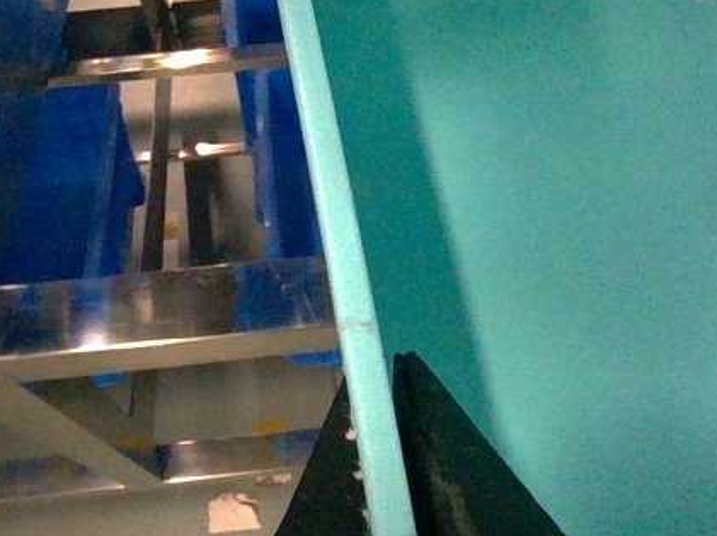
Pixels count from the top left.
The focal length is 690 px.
**Question:** Guess how far the surface at [714, 337] is from the lens. In centimeters, please. Return JSON.
**Answer:** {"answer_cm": 18}

**Question:** How much distance separates the camera from the surface at [271, 143]? In centimeters, please. Return JSON.
**Answer:** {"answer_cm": 73}

**Question:** distance camera the surface at [716, 485]
In centimeters, please. Return JSON.
**Answer:** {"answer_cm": 17}

